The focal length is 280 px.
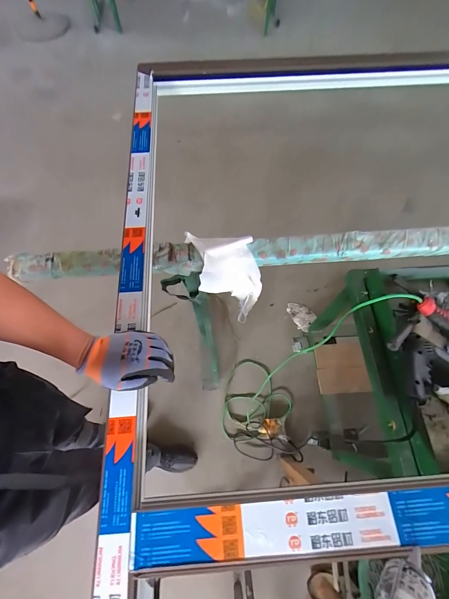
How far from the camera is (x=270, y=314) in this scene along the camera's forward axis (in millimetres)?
1486

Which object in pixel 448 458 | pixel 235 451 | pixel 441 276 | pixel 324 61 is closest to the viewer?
pixel 448 458

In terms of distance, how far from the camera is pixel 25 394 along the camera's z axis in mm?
492

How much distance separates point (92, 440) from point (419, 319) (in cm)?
113.7

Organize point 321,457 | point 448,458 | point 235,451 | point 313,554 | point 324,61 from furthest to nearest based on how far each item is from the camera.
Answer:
1. point 235,451
2. point 321,457
3. point 324,61
4. point 448,458
5. point 313,554

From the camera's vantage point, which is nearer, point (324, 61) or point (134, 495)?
point (134, 495)

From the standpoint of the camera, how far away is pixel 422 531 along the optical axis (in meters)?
0.40

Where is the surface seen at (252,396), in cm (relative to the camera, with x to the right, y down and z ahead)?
(13.0, 45.7, 131.3)

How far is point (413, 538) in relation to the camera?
392 millimetres

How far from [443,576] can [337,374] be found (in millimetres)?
654

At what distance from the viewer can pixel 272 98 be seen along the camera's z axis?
3.319 ft

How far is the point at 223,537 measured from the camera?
0.39 metres

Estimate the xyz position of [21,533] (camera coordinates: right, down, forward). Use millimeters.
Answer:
(-320, 368, 441)

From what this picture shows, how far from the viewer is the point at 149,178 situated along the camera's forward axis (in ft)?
2.22

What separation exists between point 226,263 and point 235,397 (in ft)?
2.81

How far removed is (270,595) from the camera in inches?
40.89

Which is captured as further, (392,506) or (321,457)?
(321,457)

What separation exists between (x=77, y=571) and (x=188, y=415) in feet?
2.37

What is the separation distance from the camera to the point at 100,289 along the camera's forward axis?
57.07 inches

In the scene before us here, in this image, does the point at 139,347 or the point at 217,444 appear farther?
the point at 217,444

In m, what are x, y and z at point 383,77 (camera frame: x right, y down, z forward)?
(0.531, -0.743, 0.934)

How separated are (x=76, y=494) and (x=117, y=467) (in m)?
0.25

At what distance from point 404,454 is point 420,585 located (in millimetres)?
359
